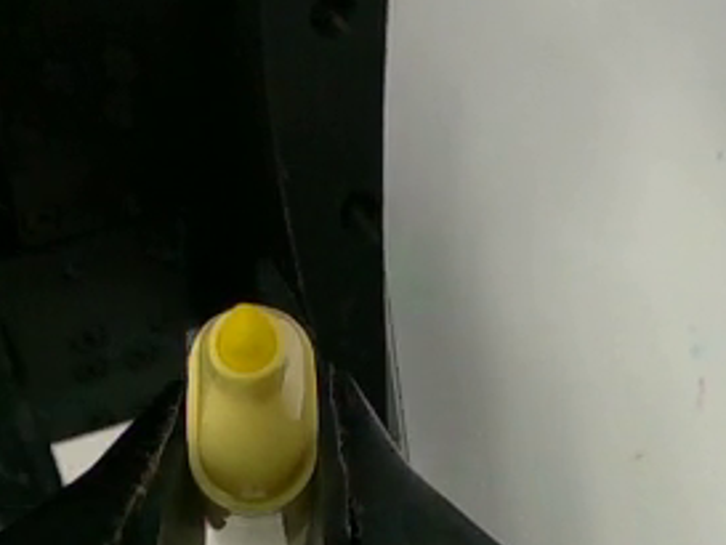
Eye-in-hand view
**Question:** The spot at pixel (365, 256): less than 14 in from camera? (Y/N)
**Answer:** Y.

**Question:** Quick one: depth of the spot at pixel (456, 251)?
**Answer:** 19.4 in.

**Question:** Work out how far the spot at pixel (365, 256) is from the spot at pixel (647, 163).
**Answer:** 12.1 in.

**Question:** distance the spot at pixel (466, 158) and the spot at pixel (456, 251)
**Answer:** 1.9 in.

**Question:** Quick check: how far is the spot at pixel (586, 501) from the spot at pixel (280, 160)?
**Answer:** 11.5 in.

**Question:** Looking at this photo, is the spot at pixel (647, 163) farther from the camera than the spot at pixel (280, 160)? (Y/N)
**Answer:** Y.

**Question:** If I'm looking through this camera, how far away is the spot at pixel (466, 158)?
**Answer:** 20.1 in.

